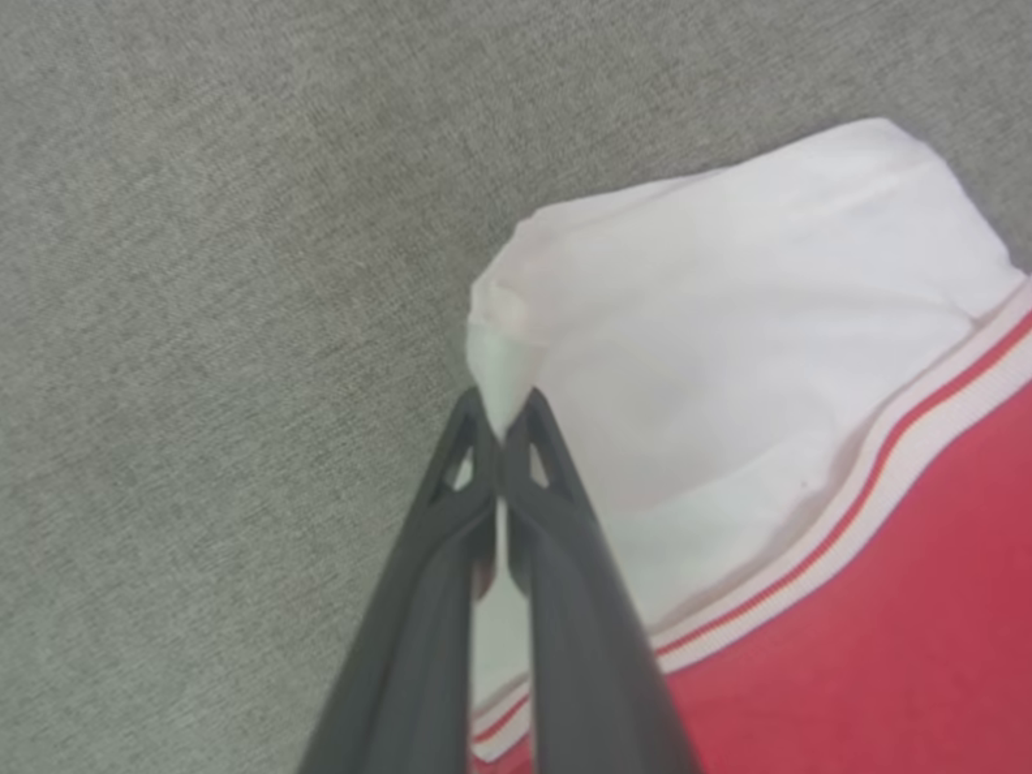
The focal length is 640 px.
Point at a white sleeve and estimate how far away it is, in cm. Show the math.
Pixel: (739, 340)
Endpoints: (637, 187), (845, 458)
Size in the image = sqrt((845 - 637)^2 + (458 - 187)^2) = 342 px
Physical size ≈ 7.9 cm
Depth = focal length * physical size / size in the image = 640 * 7.9 / 342 = 14.8 cm
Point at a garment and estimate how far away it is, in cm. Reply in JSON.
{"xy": [933, 589], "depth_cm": 15.5}
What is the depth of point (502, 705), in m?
0.148
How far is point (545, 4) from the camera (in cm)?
14.0
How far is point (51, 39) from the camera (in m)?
0.139
